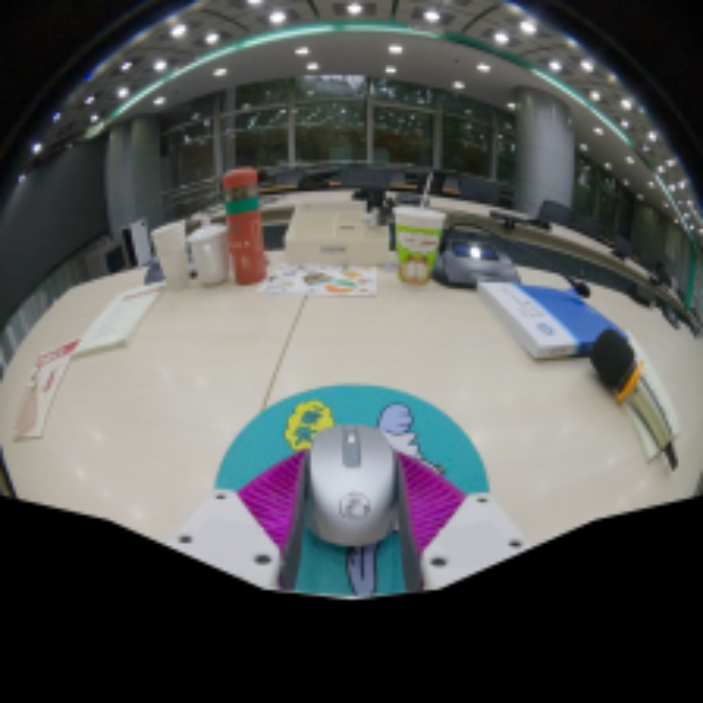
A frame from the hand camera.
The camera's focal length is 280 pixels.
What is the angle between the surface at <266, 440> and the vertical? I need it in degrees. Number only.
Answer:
89
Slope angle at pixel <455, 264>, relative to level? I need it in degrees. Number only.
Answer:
22
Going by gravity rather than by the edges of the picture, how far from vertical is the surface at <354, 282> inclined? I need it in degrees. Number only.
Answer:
89
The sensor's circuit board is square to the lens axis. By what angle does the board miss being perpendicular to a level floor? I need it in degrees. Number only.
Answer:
38
